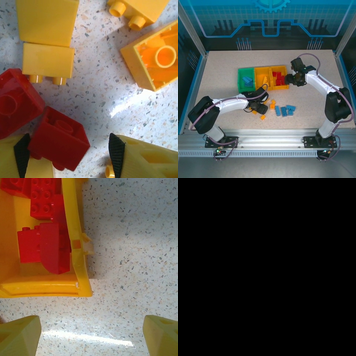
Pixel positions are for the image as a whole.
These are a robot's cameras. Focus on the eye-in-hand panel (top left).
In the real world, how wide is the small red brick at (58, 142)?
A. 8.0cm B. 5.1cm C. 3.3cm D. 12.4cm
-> C
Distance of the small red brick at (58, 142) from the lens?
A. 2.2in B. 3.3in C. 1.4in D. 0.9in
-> B
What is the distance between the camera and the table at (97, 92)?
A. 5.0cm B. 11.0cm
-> B
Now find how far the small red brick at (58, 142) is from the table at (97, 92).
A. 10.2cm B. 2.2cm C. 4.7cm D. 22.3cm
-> C
